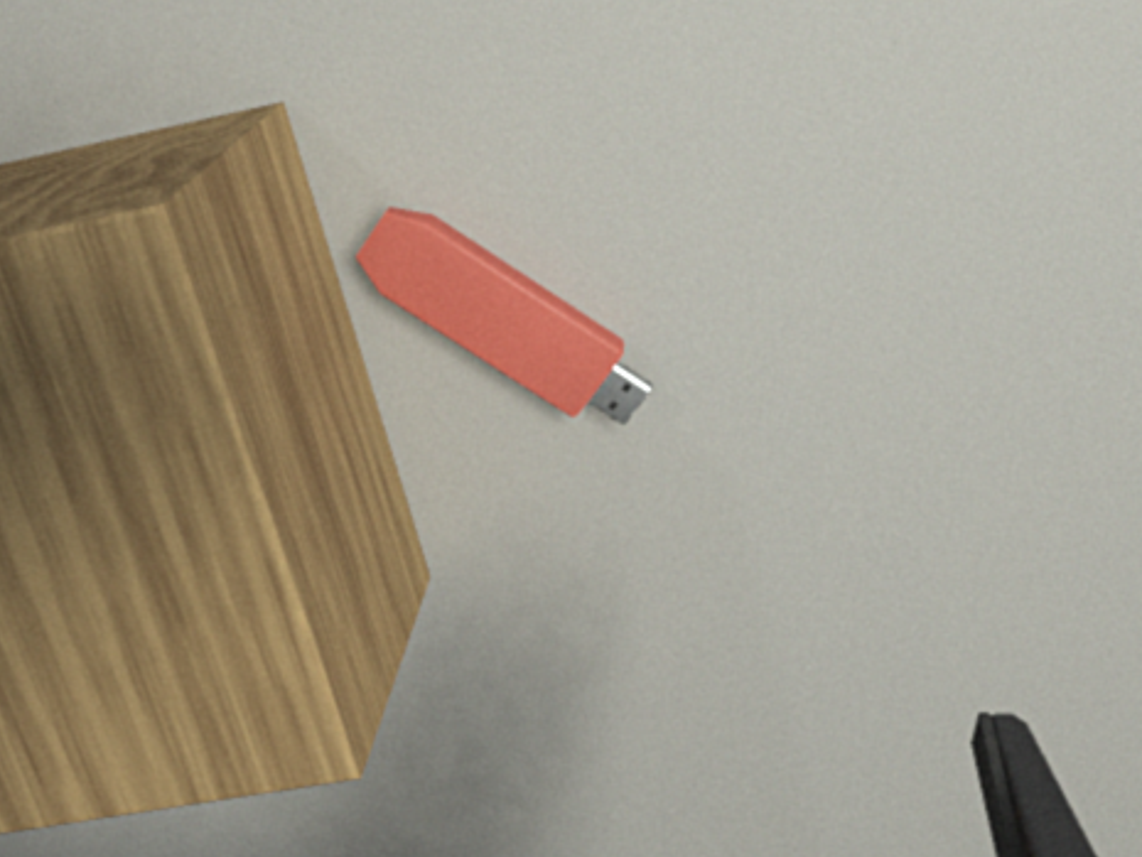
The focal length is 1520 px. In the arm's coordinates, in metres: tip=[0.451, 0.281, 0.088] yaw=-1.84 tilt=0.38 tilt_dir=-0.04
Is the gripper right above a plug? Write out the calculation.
Plug: at (499, 315)
Spot straight below the gripper: (548, 284)
Offset right in the image ≈ -0.007 m
Offset up in the image ≈ -0.003 m
Image right, in the arm's axes = (cos(yaw), sin(yaw)) = (cos(-1.84), sin(-1.84)) = (-0.266, -0.964)
Image up, in the arm's axes = (-sin(yaw), cos(yaw)) = (0.964, -0.266)
Move = offset right * image right + offset up * image up = -0.007 * (-0.266, -0.964) + (-0.003) * (0.964, -0.266) = (-0.001, 0.008) m
New position = tip + move = (0.451, 0.281) + (-0.001, 0.008) = (0.450, 0.289) m
Length of the move = sqrt((-0.001)^2 + 0.008^2) = 0.008 m
Lined up (within 0.02 m)? 0.008 < 0.02, so yes
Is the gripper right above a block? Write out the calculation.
Block: at (89, 477)
Spot straight below the gripper: (548, 284)
Offset right in the image ≈ -0.051 m
Offset up in the image ≈ -0.007 m
Image right, in the arm's axes = (cos(yaw), sin(yaw)) = (cos(-1.84), sin(-1.84)) = (-0.266, -0.964)
Image up, in the arm's axes = (-sin(yaw), cos(yaw)) = (0.964, -0.266)
Move = offset right * image right + offset up * image up = -0.051 * (-0.266, -0.964) + (-0.007) * (0.964, -0.266) = (0.007, 0.051) m
New position = tip + move = (0.451, 0.281) + (0.007, 0.051) = (0.458, 0.332) m
Length of the move = sqrt(0.007^2 + 0.051^2) = 0.051 m
Lined up (within 0.02 m)? 0.051 >= 0.02, so no
